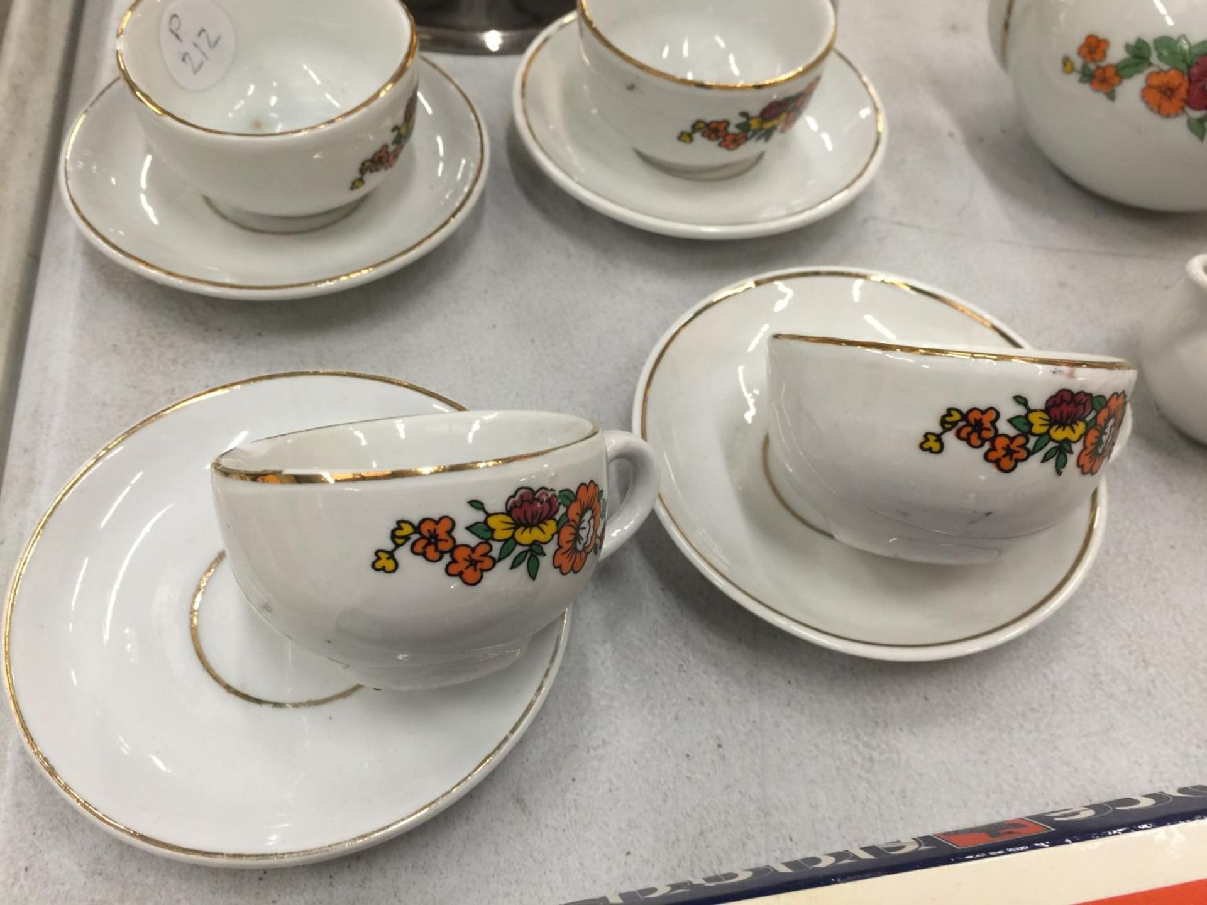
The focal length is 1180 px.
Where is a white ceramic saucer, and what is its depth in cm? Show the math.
Pixel: (784, 547)
Endpoints: (672, 326), (995, 645)
Span in pixels = sqrt((995 - 672)**2 + (645 - 326)**2) = 454 px
Actual span ~ 9.5 cm
Distance = focal length * actual span / span in pixels = 1180 * 9.5 / 454 = 24.7 cm
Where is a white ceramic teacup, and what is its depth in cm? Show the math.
Pixel: (425, 535)
Endpoints: (229, 560), (653, 502)
Span in pixels = sqrt((653 - 229)**2 + (560 - 502)**2) = 428 px
Actual span ~ 6.9 cm
Distance = focal length * actual span / span in pixels = 1180 * 6.9 / 428 = 19.0 cm
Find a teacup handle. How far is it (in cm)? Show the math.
Pixel: (636, 489)
Endpoints: (619, 548), (635, 437)
Span in pixels = sqrt((635 - 619)**2 + (548 - 437)**2) = 112 px
Actual span ~ 2.1 cm
Distance = focal length * actual span / span in pixels = 1180 * 2.1 / 112 = 22.1 cm
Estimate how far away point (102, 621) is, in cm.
21.6
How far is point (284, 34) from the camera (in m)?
0.312
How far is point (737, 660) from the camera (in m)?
0.244
